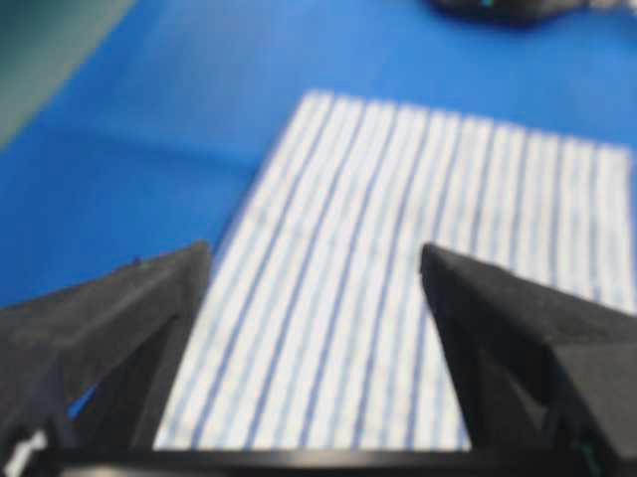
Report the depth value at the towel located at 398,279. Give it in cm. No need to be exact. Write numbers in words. forty-one centimetres
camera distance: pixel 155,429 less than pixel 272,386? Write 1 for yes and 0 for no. 1
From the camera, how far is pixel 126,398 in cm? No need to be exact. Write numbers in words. thirteen centimetres
